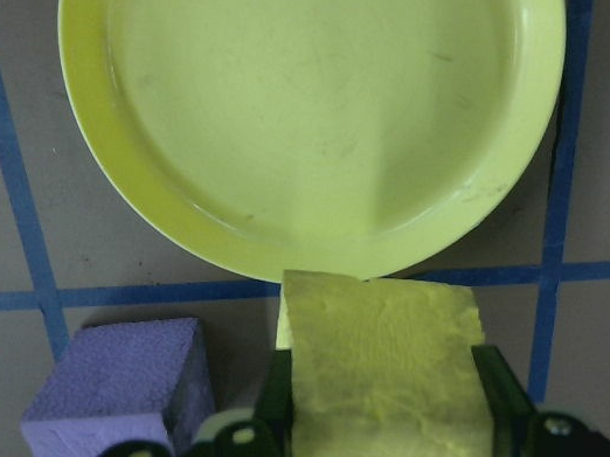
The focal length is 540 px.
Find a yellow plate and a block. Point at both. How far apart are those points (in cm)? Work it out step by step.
Yellow plate: at (312, 80), depth: about 22.1 cm
Block: at (125, 381), depth: about 23.0 cm
Difference in the image plane: about 15.0 cm
Depth difference = 23.0 - 22.1 = 0.9 cm
Straight-line distance = sqrt(difference in the image plane^2 + depth difference^2) = sqrt(15.0^2 + 0.9^2) = 15.0 cm
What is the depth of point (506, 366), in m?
0.134
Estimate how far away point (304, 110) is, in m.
0.225
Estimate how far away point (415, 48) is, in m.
0.217
